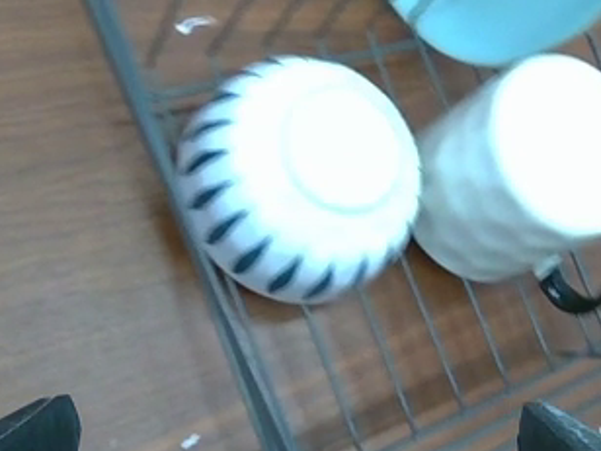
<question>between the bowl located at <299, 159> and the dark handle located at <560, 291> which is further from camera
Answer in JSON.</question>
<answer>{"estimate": "dark handle"}</answer>
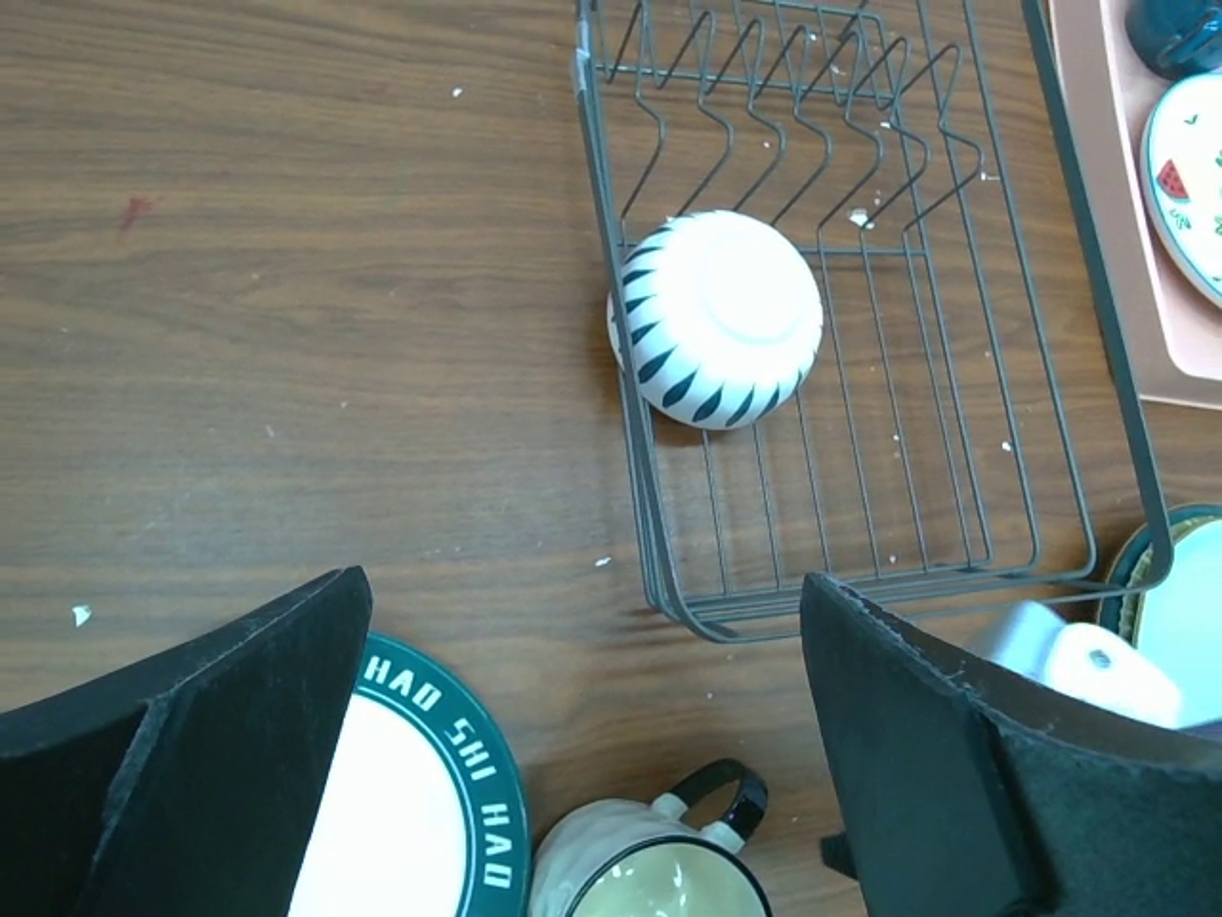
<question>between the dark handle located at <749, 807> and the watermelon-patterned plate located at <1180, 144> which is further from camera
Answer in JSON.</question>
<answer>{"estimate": "watermelon-patterned plate"}</answer>
